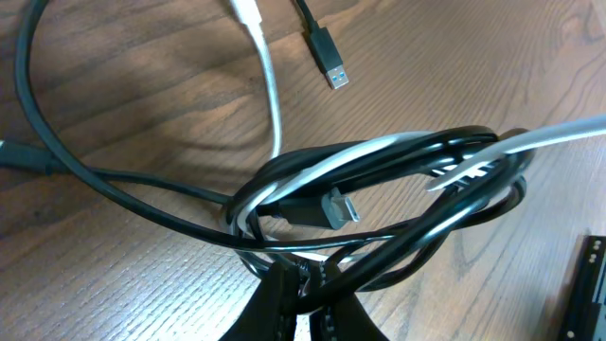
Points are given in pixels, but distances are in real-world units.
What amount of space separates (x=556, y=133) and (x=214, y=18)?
172mm

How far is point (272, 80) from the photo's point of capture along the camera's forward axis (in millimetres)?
190

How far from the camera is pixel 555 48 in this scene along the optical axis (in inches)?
16.70

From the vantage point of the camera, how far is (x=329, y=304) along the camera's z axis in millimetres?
69

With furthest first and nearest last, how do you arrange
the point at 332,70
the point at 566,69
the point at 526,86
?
the point at 566,69 → the point at 526,86 → the point at 332,70

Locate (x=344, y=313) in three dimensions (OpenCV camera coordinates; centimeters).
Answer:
(0.8, 2.9, 6.3)

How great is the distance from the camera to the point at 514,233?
312mm

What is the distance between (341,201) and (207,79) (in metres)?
0.115

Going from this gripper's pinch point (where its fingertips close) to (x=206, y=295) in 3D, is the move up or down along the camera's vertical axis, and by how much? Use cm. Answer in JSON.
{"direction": "down", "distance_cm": 3.0}

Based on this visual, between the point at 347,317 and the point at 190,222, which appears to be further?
the point at 190,222

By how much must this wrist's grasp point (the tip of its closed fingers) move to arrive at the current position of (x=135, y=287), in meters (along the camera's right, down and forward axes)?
(-0.077, 0.020, 0.046)

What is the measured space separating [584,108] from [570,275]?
0.255m

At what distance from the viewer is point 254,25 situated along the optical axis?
0.188m

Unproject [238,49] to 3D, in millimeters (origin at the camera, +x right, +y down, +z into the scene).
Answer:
(-40, -71, 181)

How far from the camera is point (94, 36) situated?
144 mm

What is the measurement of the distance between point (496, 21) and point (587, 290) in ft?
1.080

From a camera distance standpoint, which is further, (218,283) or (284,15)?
(284,15)

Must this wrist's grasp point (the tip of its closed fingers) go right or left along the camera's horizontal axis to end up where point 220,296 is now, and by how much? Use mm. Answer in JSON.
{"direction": "left", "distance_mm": 43}

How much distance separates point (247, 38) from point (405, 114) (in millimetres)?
137

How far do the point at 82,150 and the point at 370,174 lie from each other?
5.07 inches

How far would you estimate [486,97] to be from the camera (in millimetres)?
316

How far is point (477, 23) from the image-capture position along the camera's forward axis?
0.324 metres

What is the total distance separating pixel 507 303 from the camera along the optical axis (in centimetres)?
29.2

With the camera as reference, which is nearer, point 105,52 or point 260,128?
point 105,52

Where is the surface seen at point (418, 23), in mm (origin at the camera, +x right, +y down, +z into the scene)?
(100, -131, 272)

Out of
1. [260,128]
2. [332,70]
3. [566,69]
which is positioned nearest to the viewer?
[260,128]

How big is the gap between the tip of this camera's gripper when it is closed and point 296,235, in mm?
90
